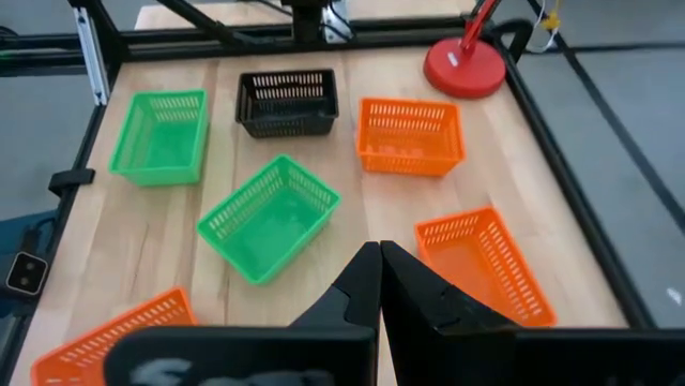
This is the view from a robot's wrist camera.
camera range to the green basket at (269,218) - 48.3 cm
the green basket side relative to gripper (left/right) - Left
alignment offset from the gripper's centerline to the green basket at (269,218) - 11.6 cm left, 14.3 cm down
